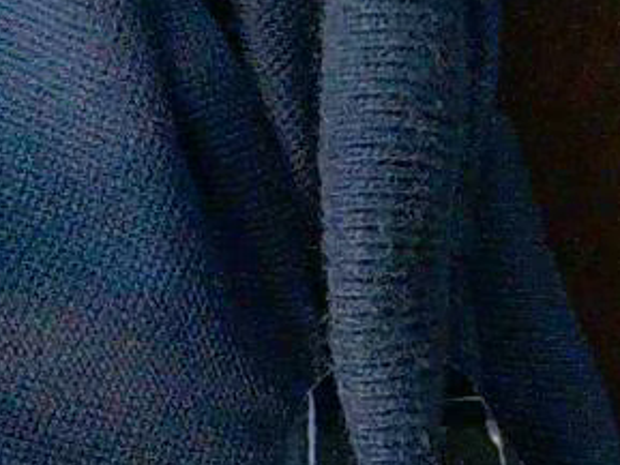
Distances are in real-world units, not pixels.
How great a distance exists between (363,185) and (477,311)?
0.115 ft

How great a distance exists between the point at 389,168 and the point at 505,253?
3.9 cm

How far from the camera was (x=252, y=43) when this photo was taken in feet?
0.316

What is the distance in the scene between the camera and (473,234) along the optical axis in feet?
0.333

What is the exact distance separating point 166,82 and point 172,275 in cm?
2.1

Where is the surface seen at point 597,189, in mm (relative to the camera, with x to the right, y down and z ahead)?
(38, -6, 115)

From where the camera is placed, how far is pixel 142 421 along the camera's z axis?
0.090 metres

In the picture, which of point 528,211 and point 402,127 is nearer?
point 402,127

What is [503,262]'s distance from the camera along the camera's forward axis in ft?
0.337

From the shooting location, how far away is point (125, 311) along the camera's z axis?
0.300 ft

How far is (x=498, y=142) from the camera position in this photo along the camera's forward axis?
10.9 centimetres

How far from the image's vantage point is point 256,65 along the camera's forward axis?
3.81 inches

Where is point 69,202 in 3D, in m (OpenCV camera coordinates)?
(-0.025, -0.003, 0.093)

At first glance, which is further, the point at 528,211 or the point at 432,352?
the point at 528,211

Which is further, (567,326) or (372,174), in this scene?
(567,326)

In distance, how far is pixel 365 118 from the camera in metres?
0.069

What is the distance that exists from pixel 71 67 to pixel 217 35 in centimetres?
1.6

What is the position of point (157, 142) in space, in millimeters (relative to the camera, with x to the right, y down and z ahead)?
(-16, -10, 94)

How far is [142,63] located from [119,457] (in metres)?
0.042

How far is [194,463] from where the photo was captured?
0.295ft
